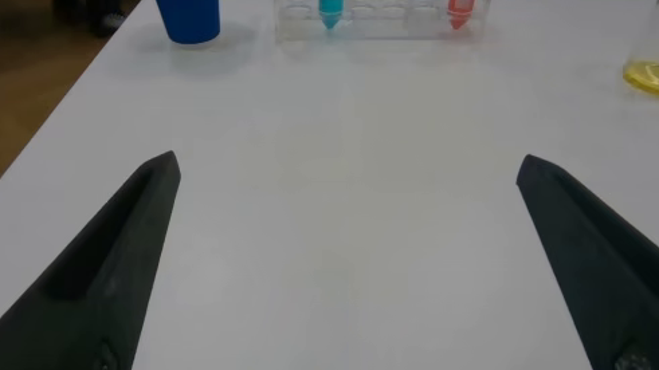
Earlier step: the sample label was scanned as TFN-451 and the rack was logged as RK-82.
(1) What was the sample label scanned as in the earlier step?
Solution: TFN-451
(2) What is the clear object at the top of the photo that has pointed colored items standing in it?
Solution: It is a clear rack holding tubes.
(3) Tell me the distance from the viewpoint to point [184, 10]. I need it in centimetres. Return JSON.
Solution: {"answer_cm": 44.7}
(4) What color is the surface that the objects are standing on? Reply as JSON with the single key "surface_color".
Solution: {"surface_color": "white"}
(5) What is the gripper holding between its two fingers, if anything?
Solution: Nothing, it's empty
